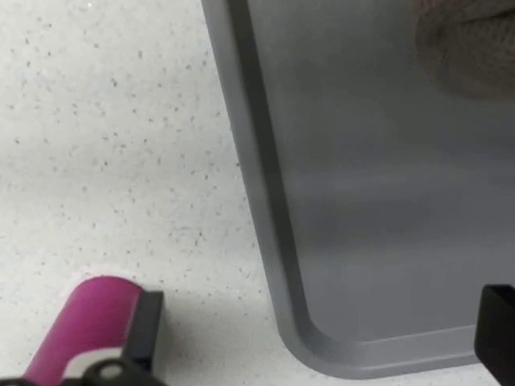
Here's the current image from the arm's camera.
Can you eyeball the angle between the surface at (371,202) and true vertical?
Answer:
89°
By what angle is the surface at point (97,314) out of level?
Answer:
83°
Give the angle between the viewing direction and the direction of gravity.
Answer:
28°
